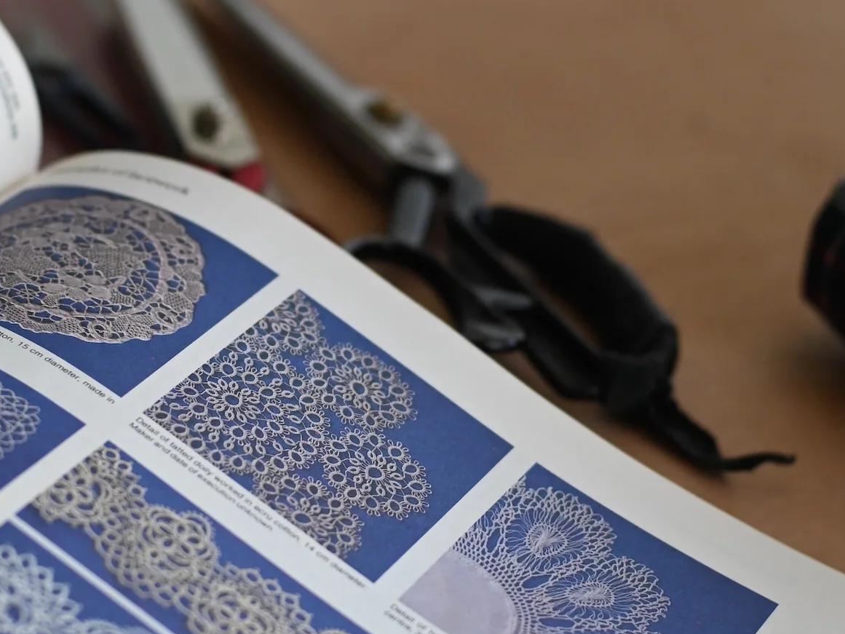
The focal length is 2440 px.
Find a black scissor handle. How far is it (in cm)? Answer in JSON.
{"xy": [610, 325], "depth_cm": 58.9}
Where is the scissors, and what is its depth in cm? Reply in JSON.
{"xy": [486, 246], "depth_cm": 60.5}
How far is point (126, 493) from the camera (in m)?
0.493
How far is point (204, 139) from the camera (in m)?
0.630
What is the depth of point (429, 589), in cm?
50.2
